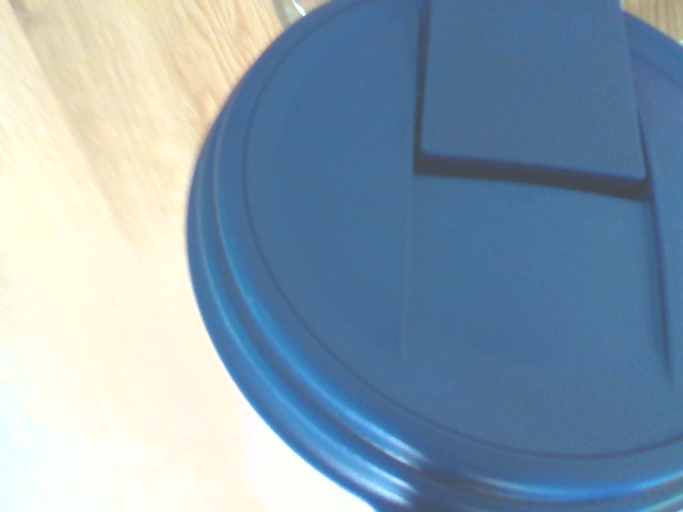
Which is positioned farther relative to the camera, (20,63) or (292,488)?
(292,488)

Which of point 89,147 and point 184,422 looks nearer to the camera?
point 89,147

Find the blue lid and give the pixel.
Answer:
(459, 268)

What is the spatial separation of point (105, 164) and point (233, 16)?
0.101 metres

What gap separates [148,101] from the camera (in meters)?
0.332

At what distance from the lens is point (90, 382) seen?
38.4cm

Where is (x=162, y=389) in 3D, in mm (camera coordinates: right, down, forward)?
(-109, 81, 397)

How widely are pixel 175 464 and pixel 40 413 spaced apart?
89 millimetres

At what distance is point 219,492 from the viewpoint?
1.434 feet

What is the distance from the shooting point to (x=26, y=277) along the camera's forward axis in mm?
353

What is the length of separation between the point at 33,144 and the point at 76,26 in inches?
2.48

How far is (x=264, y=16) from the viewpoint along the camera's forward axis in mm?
328

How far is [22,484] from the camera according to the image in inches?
15.87

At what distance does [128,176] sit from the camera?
13.54 inches

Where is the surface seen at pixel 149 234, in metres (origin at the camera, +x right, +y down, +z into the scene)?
(-0.105, -0.013, 0.358)

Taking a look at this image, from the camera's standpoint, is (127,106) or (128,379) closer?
(127,106)

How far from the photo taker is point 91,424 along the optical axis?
39.5 centimetres

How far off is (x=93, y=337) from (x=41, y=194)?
0.087 meters
